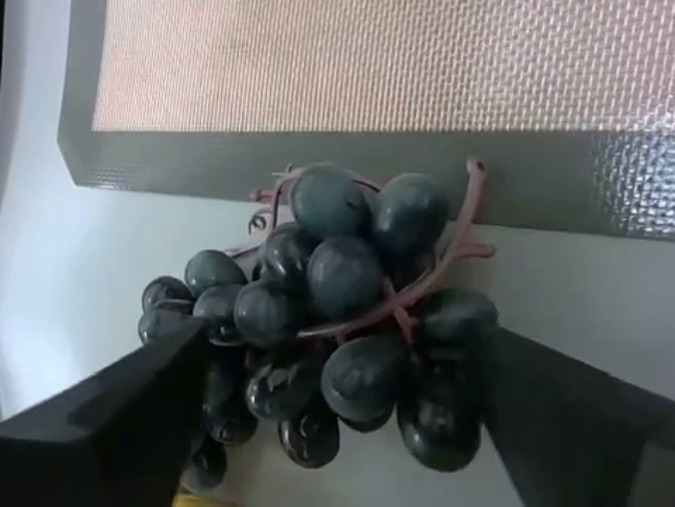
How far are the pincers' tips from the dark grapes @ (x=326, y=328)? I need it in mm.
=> About 3 mm
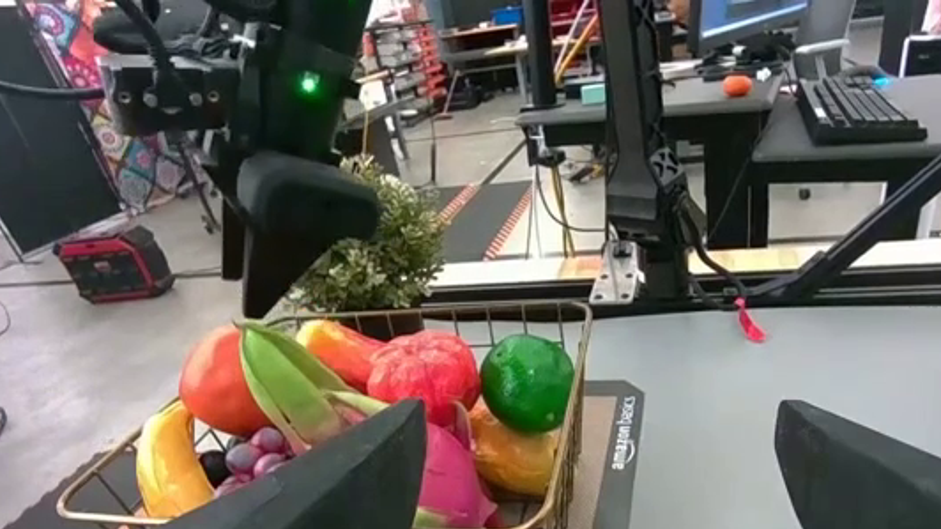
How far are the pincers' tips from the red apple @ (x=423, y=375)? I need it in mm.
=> About 272 mm
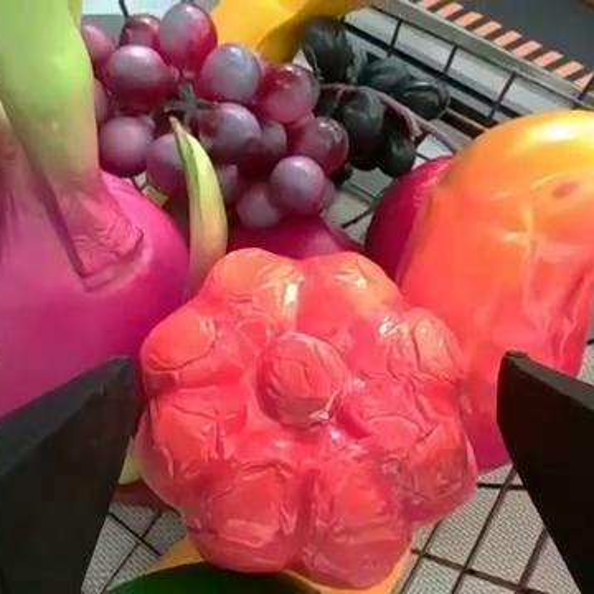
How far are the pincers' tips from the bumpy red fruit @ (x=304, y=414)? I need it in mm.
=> About 9 mm
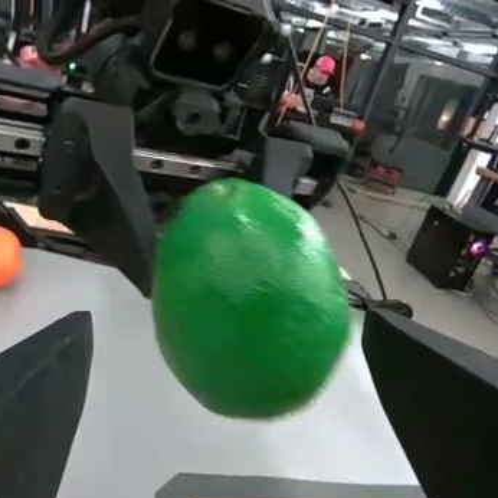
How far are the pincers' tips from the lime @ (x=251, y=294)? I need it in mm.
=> About 10 mm
